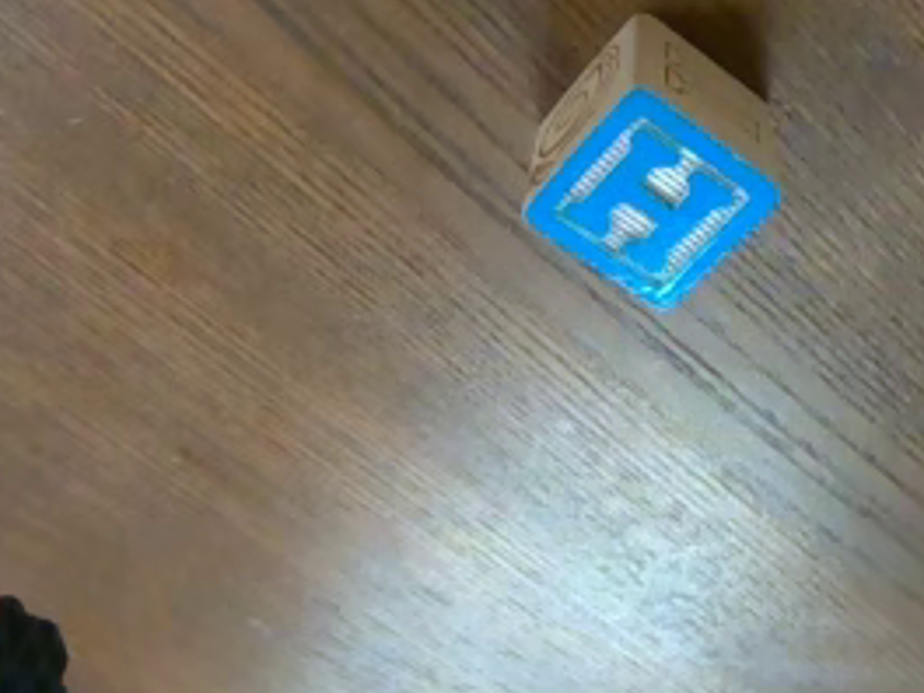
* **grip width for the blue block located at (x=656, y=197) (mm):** 29
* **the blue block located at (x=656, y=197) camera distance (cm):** 17.5
